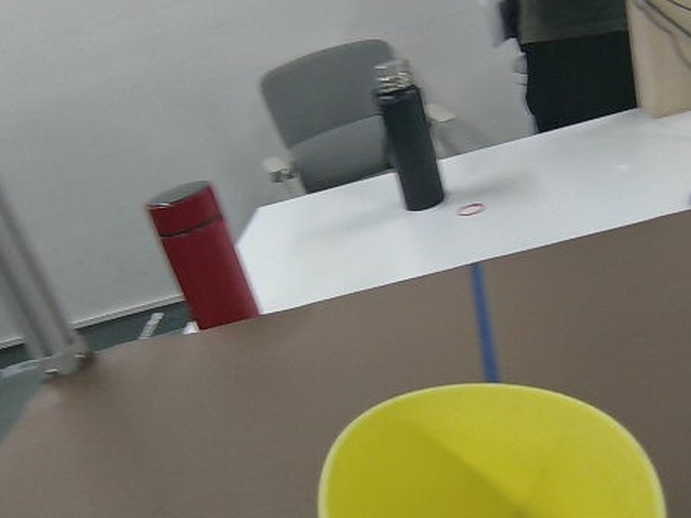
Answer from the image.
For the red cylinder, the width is 2.3 inches.
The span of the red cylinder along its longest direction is 5.3 inches.
